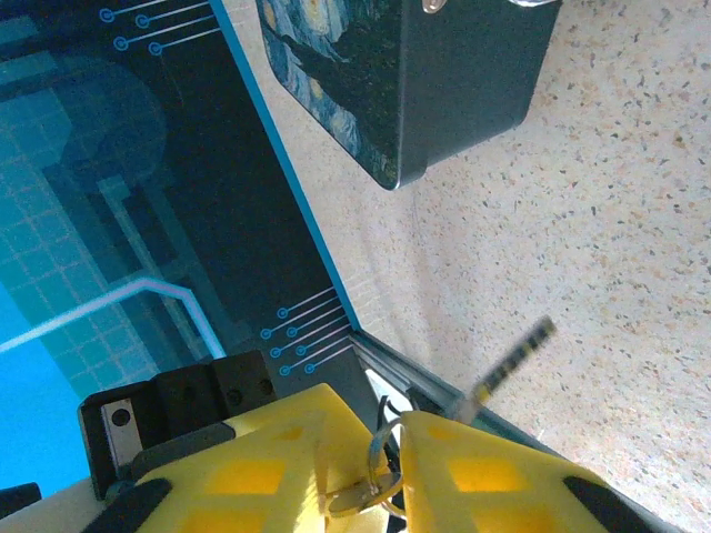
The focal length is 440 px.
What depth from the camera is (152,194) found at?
2.065 feet

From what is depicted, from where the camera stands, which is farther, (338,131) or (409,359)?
(409,359)

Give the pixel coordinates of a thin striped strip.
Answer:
(513, 358)

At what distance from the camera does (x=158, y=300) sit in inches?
25.56

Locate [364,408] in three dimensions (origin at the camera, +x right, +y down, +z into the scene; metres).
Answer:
(0.014, 0.253, 0.801)

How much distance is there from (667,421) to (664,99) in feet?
0.50

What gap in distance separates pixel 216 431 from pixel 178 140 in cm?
60.9

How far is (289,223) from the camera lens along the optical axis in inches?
27.82

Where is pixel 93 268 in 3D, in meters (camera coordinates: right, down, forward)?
(-0.374, -0.004, 0.613)

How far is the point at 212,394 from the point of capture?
0.17 meters

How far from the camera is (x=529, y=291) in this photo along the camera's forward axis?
0.838 feet

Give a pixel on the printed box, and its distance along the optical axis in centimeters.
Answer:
[446, 67], 14.9 centimeters

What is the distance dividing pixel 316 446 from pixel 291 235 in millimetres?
650

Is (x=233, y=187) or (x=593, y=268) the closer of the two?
(x=593, y=268)

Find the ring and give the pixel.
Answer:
(383, 455)

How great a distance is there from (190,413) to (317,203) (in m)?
0.43

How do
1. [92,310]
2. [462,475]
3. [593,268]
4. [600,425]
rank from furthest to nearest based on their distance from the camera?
[92,310] > [600,425] > [593,268] > [462,475]

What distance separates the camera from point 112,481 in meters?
0.14

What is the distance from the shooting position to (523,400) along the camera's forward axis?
319mm

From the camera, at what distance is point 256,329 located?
0.71 meters
